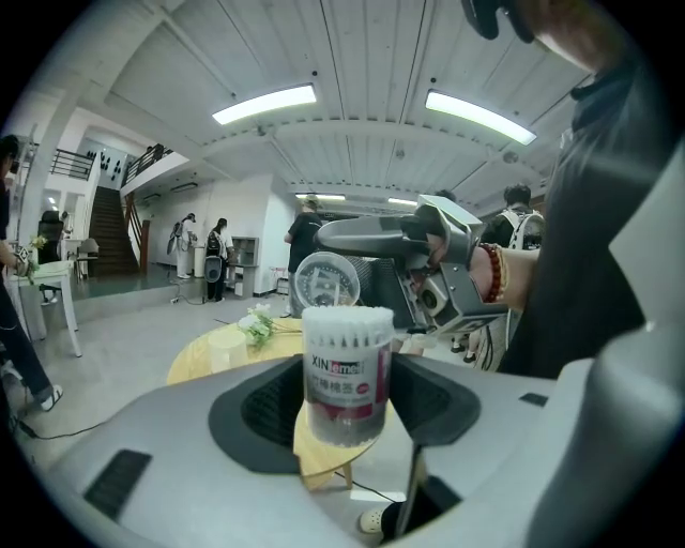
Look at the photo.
distance the spot at (214, 161) and the cotton swab container located at (345, 364)
(in m) Answer in JSON. Answer: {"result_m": 4.20}
distance the spot at (241, 249) and the spot at (273, 171)
(in m) Answer in JSON. Answer: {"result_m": 1.90}
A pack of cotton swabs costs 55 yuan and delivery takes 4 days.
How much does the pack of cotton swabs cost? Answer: The pack costs 55 yuan.
Is the cotton swab container located at (345, 364) less than 0.098 metres from the camera? Answer in JSON. Answer: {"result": true}
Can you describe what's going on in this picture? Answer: A gripper camera looks out over a large white room with a staircase, bright ceiling lights and several people standing around. A clear tub with a printed label is held up close in front of the camera, with a light wooden table behind it. Someone wearing a red beaded bracelet is holding a grey device on the right.
Distance between the spot at (383, 232) and the spot at (285, 379) please
(in m) Answer in JSON. Answer: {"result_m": 0.13}
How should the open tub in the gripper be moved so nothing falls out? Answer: Keep it upright and grip it gently.
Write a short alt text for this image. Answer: A gripper holds a tub of cotton swabs in a busy, white-walled workspace.
